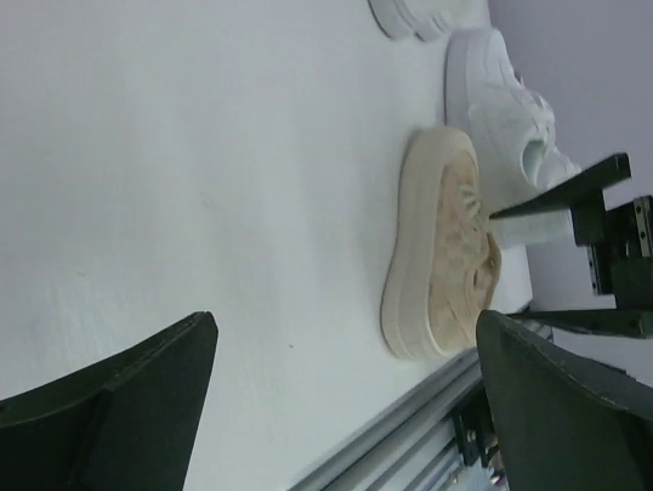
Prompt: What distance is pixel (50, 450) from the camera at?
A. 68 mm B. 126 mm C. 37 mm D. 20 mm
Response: A

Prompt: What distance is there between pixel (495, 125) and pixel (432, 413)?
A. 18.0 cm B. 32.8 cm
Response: B

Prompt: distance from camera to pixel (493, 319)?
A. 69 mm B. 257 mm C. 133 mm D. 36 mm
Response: C

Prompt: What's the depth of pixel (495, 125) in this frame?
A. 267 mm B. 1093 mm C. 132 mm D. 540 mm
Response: D

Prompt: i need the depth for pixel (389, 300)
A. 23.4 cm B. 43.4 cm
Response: B

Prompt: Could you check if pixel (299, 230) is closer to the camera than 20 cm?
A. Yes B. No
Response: B

